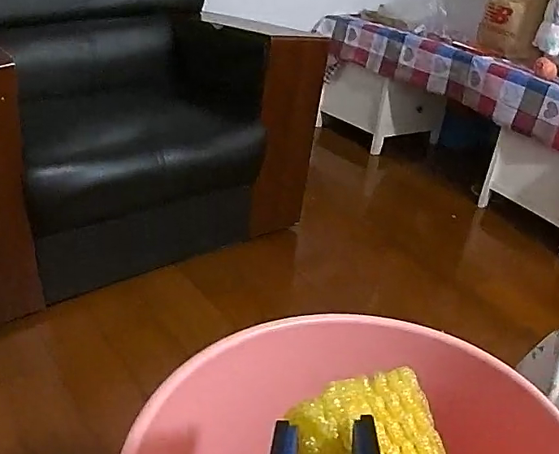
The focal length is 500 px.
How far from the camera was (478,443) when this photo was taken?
253 millimetres

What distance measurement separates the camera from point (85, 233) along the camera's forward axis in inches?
38.65

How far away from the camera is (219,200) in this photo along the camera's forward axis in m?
1.177

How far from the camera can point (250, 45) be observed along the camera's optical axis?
3.626ft

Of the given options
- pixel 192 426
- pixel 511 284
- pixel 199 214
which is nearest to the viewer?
pixel 192 426

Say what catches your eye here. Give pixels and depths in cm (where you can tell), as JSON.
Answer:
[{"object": "plaid cloth", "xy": [484, 71], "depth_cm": 153.4}, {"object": "yellow foam net", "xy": [403, 421]}, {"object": "pink basin", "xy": [159, 421], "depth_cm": 20.6}]

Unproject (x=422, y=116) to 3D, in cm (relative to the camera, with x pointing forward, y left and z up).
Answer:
(213.3, -62.4, 50.5)

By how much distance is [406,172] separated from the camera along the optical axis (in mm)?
1927

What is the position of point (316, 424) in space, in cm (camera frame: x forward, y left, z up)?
(12.9, -1.0, -5.4)

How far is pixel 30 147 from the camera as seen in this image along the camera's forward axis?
2.973 ft

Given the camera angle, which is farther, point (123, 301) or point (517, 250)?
point (517, 250)

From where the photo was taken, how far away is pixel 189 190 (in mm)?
1074

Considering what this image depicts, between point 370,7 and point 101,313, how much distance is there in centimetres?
183.0

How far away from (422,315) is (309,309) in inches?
10.79

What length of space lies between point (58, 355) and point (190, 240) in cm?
41.9

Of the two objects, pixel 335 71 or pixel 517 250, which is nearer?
pixel 517 250

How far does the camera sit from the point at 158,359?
36.57 inches

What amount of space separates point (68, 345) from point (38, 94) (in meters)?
0.659
